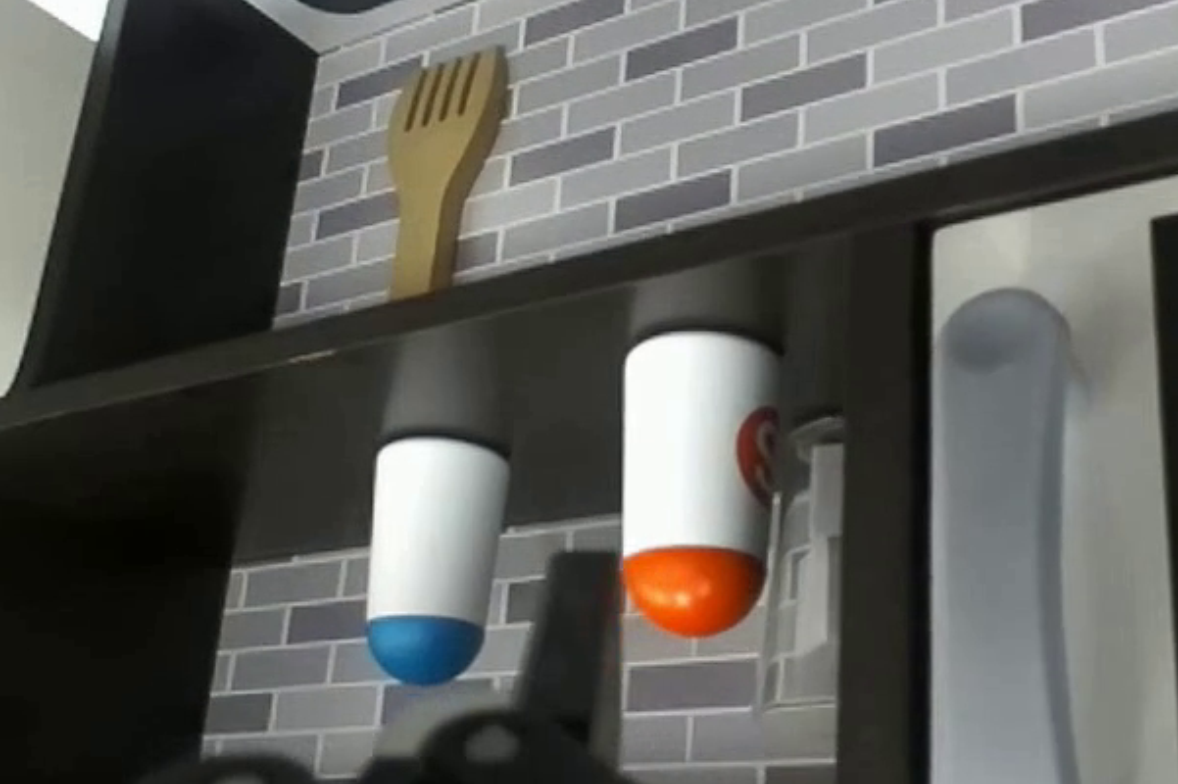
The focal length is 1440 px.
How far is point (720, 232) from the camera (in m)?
0.271
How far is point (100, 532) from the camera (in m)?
0.452
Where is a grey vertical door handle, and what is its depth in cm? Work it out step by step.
Position in the image: (1006, 763)
Edge pixels: (932, 611), (1062, 608)
Apparent size = √((1062 − 932)² + (611 − 608)²) = 130 px
True size ≈ 1.8 cm
Depth = focal length × true size / apparent size = 1440 × 1.8 / 130 = 19.9 cm
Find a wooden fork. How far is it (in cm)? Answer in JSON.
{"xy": [447, 110], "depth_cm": 50.8}
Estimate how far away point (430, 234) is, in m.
0.491
